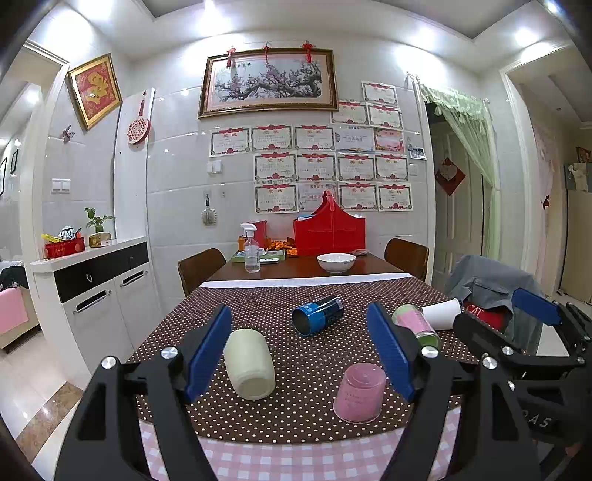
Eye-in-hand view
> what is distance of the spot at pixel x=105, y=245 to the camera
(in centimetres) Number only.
97
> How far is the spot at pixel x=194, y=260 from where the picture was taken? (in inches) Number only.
40
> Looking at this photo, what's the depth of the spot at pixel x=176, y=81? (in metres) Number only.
1.25
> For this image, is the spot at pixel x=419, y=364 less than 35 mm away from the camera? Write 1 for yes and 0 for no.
0
